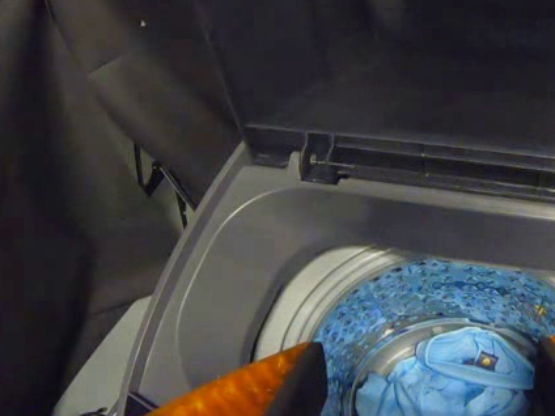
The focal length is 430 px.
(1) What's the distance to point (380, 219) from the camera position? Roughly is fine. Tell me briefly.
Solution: I'd estimate 28 centimeters.
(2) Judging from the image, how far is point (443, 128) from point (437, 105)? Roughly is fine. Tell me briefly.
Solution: Looks like 2 centimeters.
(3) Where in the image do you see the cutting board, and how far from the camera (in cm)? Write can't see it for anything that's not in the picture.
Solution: can't see it
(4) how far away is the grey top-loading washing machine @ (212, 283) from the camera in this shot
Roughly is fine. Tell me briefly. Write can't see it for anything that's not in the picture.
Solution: Looks like 28 centimeters.
